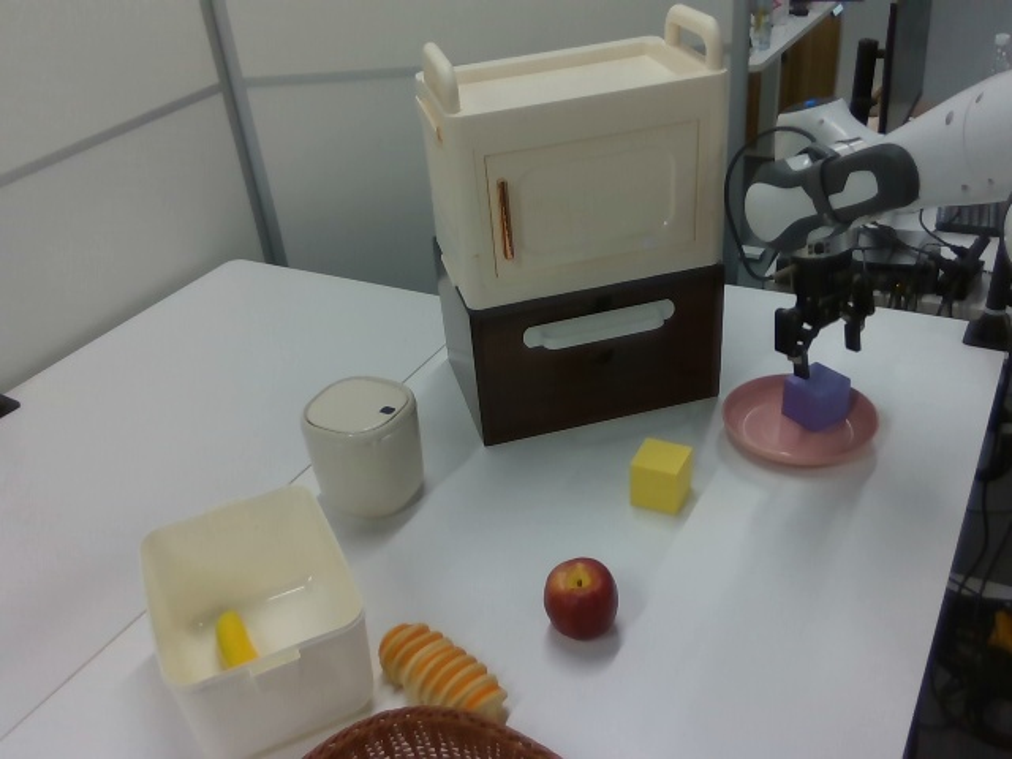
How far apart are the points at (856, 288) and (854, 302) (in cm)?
3.1
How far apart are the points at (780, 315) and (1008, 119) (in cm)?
47.3
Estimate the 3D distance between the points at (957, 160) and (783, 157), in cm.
32.0
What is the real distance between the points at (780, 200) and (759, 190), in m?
0.033
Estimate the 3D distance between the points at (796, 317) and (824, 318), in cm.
4.6
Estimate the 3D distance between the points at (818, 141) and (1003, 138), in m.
0.338
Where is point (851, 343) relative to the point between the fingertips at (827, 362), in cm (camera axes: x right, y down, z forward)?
3.6, -2.6, 1.1
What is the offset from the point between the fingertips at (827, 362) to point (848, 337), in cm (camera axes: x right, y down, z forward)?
3.2, -3.4, 1.2
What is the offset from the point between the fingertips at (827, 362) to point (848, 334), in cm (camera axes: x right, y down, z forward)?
3.1, -3.8, 0.9
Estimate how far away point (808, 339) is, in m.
1.233
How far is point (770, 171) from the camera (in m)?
1.040
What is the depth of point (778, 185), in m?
1.024
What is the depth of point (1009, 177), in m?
0.794
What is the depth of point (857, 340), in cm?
128.2
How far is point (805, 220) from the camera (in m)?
1.003
